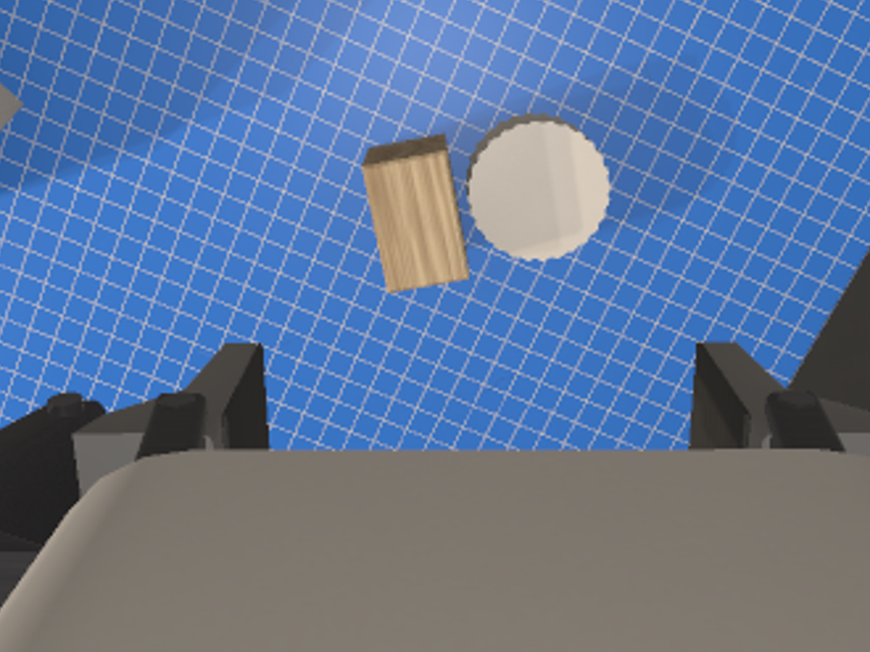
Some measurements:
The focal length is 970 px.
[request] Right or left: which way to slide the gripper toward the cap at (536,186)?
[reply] right
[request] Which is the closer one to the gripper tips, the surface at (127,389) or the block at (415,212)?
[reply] the block at (415,212)
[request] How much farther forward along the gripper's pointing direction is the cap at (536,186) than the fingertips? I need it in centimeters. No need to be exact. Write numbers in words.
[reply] twenty-one centimetres
